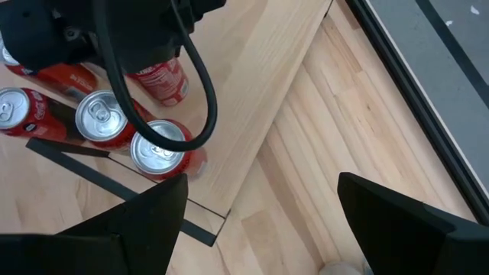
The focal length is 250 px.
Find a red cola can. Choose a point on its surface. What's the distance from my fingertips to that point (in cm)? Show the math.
Where the fingertips would meet: pixel (267, 181), depth: about 10.9 cm
Red cola can: pixel (105, 128), depth: about 25.0 cm
Ahead = object depth - fingertip depth = 25.0 - 10.9 = 14.1 cm
Right of the fingertips: about -14.9 cm
Down from the fingertips: about -2.9 cm
Distance = sqrt(ahead^2 + right^2 + down^2) = sqrt(14.1^2 + (-14.9)^2 + (-2.9)^2) = 20.7 cm
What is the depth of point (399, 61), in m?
0.42
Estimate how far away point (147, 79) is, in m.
0.28
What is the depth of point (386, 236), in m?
0.08
